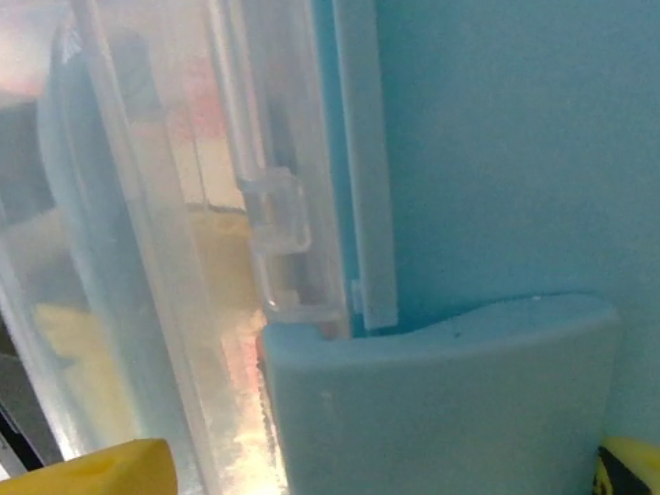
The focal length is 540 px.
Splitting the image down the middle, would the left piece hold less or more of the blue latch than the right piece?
less
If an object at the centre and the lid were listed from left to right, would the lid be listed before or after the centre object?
before
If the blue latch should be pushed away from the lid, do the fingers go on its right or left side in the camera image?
left
